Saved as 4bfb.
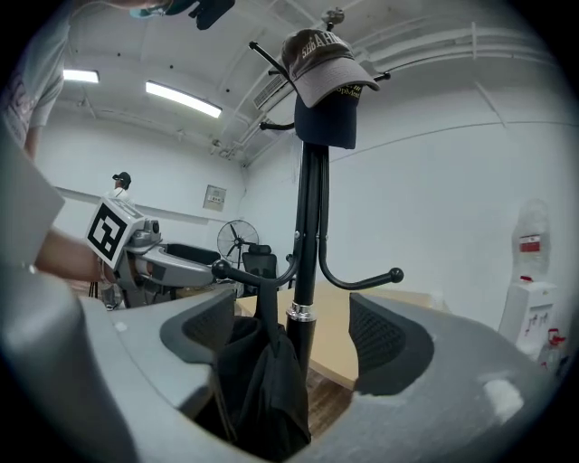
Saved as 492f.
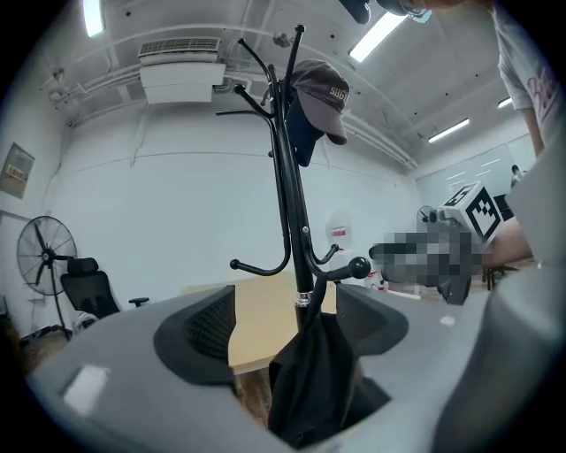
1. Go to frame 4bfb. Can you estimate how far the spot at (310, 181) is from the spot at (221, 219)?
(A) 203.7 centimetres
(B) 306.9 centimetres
B
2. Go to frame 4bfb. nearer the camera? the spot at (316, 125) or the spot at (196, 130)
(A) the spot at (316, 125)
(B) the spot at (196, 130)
A
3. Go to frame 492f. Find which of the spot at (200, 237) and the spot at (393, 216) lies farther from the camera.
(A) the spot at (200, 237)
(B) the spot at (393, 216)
B
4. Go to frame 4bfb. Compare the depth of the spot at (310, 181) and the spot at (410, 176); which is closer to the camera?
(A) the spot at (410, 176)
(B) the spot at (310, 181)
B
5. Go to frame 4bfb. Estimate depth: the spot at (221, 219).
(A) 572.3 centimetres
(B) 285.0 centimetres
B
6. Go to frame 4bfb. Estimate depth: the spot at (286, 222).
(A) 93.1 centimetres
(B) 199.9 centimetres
B
